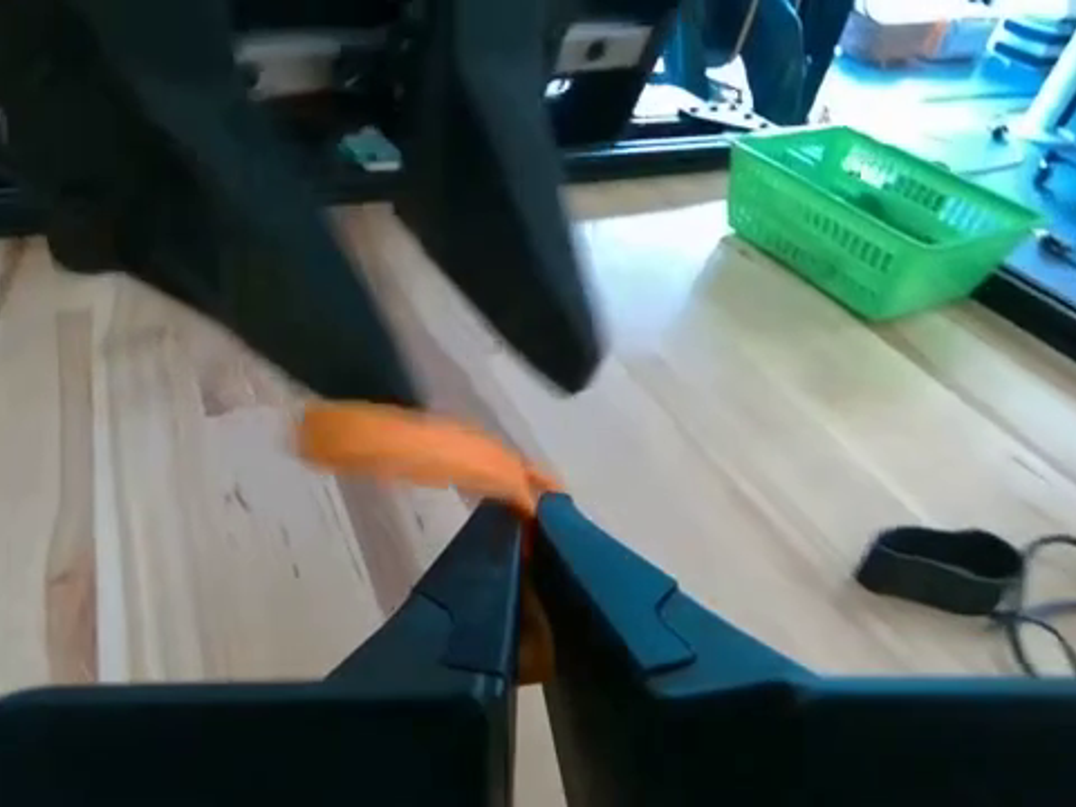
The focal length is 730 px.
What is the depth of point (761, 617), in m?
0.26
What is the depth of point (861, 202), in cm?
49.5
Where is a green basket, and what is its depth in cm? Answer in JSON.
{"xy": [875, 223], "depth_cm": 38.3}
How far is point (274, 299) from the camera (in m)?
0.10
